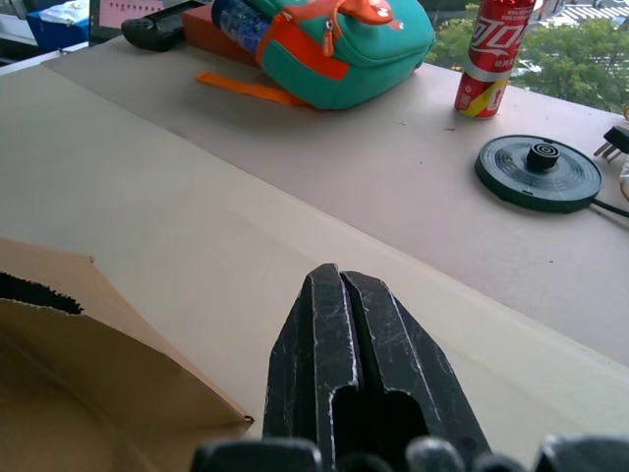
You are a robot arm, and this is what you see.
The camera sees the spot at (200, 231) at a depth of 35 cm.
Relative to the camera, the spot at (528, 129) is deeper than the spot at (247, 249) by 14 cm.
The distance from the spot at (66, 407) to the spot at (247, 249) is 17 cm.
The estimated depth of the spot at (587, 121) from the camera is 49 cm.
